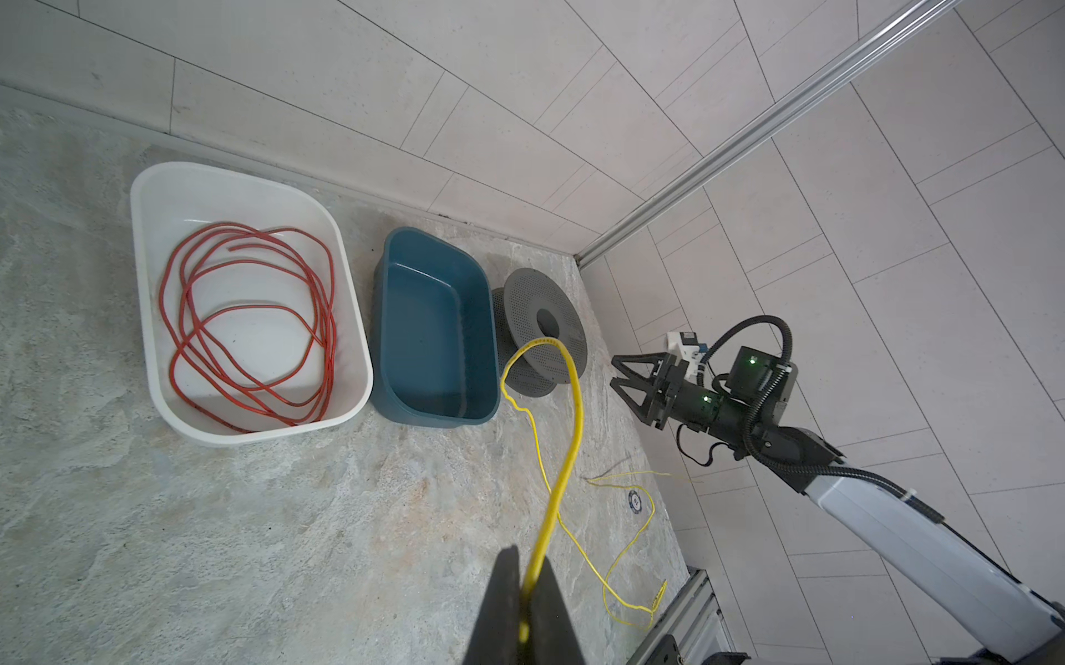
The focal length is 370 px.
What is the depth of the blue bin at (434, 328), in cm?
48.6
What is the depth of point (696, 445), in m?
0.810
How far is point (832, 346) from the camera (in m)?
0.656
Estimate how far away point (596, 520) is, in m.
0.625
